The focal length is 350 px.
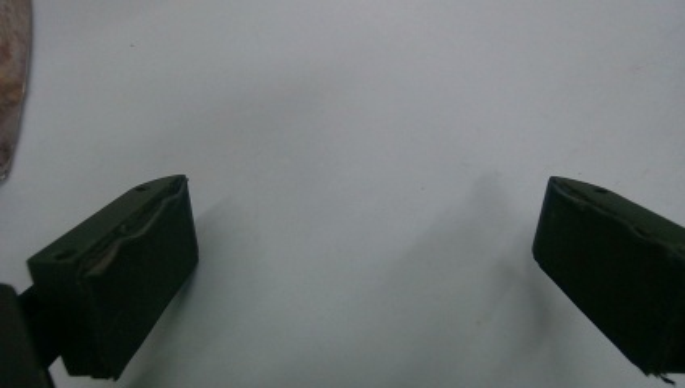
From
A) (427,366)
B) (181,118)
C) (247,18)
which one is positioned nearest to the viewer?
(427,366)

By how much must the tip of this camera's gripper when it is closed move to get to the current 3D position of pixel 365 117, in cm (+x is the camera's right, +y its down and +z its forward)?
(-0.2, -3.2, 0.6)

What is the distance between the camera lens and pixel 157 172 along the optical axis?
0.103 meters

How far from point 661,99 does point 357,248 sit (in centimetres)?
13.7

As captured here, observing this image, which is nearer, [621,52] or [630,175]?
[630,175]

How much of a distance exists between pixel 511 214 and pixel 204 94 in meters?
0.107

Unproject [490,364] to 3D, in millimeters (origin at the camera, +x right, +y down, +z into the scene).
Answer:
(38, 44, 89)

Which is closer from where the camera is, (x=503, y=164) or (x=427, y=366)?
(x=427, y=366)

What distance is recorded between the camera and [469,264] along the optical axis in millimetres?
100

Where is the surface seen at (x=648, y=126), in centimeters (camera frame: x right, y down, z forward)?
(11.5, -2.5, 12.9)

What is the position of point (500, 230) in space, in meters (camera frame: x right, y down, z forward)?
(0.048, 0.011, 0.106)

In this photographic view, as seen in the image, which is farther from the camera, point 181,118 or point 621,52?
point 621,52

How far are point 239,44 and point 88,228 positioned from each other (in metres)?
0.090

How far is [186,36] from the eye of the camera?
5.00 inches

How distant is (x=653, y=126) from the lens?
5.09 inches

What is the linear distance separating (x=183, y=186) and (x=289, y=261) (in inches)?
1.35

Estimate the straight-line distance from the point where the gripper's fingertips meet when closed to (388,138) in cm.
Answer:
2.6

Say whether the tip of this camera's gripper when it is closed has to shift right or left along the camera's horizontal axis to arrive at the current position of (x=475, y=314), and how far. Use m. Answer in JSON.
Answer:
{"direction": "right", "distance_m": 0.026}

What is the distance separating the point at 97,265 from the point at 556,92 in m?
0.152

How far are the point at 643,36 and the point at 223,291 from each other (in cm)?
19.7

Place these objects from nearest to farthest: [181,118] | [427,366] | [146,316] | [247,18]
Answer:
[146,316] → [427,366] → [181,118] → [247,18]

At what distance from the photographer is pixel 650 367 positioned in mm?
61

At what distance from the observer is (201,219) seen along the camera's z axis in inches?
3.89

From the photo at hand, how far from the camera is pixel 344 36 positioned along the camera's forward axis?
13.4cm

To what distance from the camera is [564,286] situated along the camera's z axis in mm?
78

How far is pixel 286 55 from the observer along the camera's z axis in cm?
12.7

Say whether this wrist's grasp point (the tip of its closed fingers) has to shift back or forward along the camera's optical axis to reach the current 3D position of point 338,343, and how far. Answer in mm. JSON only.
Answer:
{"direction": "back", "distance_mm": 24}
